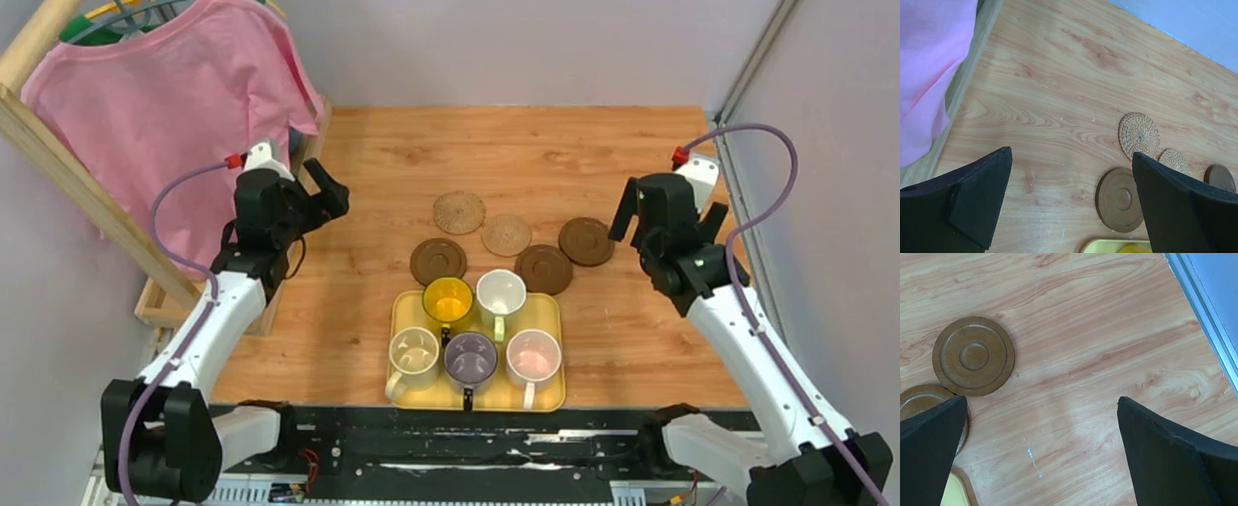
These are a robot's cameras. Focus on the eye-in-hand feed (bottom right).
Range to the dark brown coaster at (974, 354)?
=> 336 millimeters
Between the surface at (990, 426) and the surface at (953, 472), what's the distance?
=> 74 millimeters
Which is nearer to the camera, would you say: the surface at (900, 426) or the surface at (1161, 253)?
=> the surface at (900, 426)
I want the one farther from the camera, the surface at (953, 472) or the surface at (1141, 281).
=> the surface at (1141, 281)
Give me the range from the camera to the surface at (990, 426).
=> 335 millimeters
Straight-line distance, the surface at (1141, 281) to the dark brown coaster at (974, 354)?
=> 262 millimeters
